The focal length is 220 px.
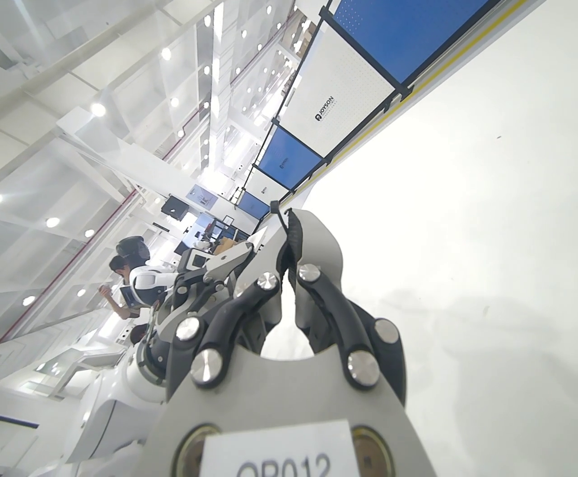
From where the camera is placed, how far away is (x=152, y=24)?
13.045 feet

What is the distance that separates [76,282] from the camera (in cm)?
481.0

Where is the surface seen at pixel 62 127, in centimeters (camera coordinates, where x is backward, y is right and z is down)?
(-342.1, -398.5, -173.4)

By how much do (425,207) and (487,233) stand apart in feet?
0.260

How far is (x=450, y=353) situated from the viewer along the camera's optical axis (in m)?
0.146

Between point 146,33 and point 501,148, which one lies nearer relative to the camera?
point 501,148

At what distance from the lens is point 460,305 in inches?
6.18

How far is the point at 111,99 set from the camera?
12.928 ft

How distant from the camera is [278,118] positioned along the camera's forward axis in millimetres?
2959

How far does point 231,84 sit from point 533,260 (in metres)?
7.263

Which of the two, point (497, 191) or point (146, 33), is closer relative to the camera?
point (497, 191)

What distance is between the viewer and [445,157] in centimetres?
25.6

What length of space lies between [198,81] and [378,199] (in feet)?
22.085

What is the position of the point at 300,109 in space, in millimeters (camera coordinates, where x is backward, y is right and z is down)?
(-2665, 106, -1560)

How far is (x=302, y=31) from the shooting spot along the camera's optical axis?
225.75 inches

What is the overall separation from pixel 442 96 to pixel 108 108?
5.769 m

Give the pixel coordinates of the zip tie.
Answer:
[275, 207]

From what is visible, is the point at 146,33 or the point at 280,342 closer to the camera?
the point at 280,342
